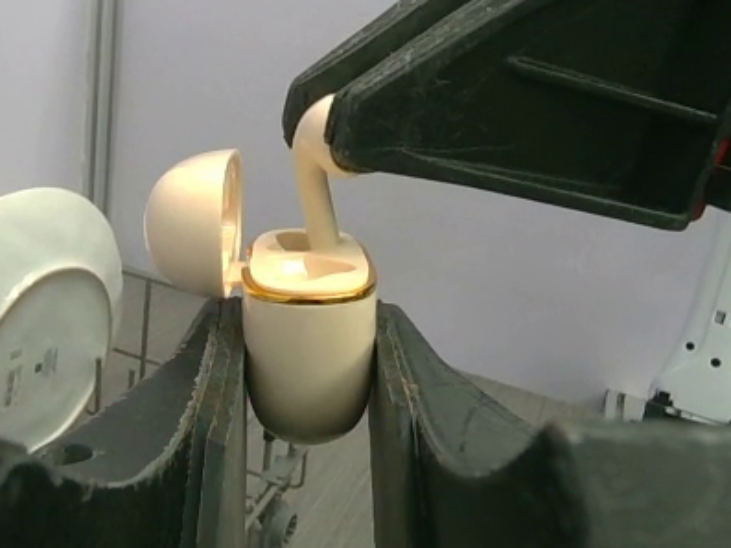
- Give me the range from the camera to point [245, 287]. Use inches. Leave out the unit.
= 4.5
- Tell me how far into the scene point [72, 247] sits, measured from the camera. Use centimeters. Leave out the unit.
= 44.1
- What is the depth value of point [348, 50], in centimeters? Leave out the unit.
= 14.0
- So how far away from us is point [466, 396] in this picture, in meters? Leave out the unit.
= 0.096
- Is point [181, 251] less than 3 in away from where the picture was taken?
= nope
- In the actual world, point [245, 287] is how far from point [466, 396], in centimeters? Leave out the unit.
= 3.9
